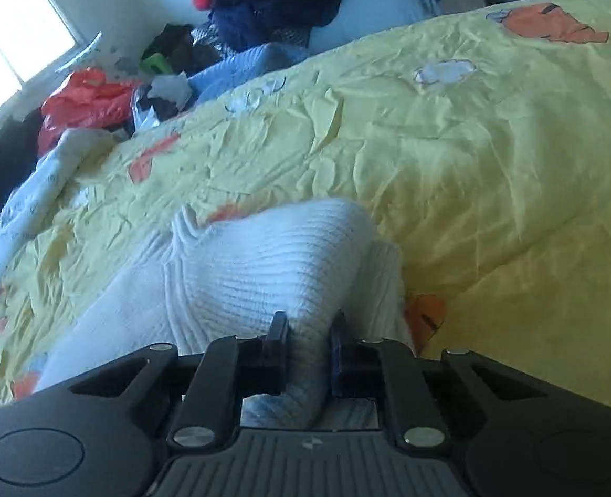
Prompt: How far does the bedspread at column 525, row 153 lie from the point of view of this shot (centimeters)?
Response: Approximately 21.3 cm.

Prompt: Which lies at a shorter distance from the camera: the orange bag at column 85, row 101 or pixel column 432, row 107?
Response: Pixel column 432, row 107.

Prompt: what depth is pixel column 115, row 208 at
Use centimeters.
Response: Approximately 49.7 cm.

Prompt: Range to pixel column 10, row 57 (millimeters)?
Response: Approximately 1641 mm.

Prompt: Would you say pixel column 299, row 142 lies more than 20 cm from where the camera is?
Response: Yes.

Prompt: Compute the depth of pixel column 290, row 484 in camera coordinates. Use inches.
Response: Approximately 1.9 in.

